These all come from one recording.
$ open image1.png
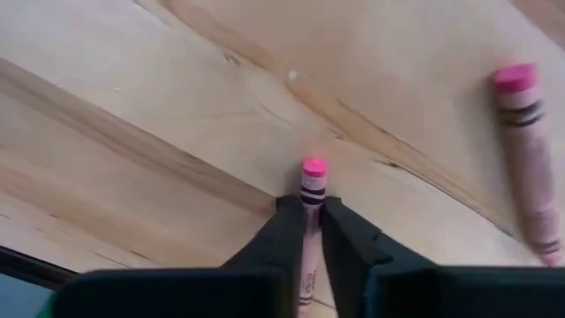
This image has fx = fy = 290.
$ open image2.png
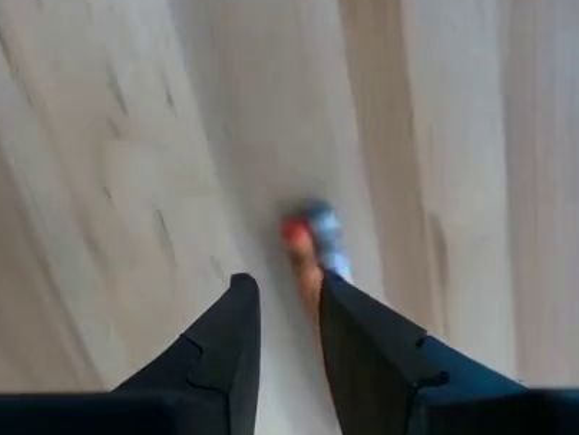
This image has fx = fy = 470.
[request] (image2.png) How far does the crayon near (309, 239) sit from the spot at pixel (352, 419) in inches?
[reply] It's about 2.7 in.
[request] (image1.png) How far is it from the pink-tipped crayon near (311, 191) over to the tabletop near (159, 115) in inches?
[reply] Around 2.2 in.
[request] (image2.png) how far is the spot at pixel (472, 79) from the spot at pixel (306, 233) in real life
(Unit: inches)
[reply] They're about 2.6 in apart.
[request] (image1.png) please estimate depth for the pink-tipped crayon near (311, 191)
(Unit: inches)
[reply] Around 3.9 in.
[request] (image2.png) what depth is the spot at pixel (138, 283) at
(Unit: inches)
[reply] It's about 5.8 in away.
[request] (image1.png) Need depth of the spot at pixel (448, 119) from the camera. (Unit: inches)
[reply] That's 3.4 in.
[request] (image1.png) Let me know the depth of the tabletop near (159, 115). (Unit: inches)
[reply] About 3.6 in from the camera.
